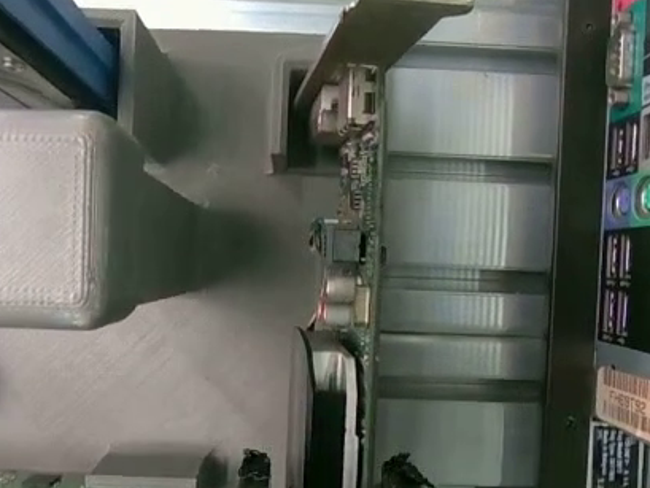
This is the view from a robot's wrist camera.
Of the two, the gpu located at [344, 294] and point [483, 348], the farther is point [483, 348].
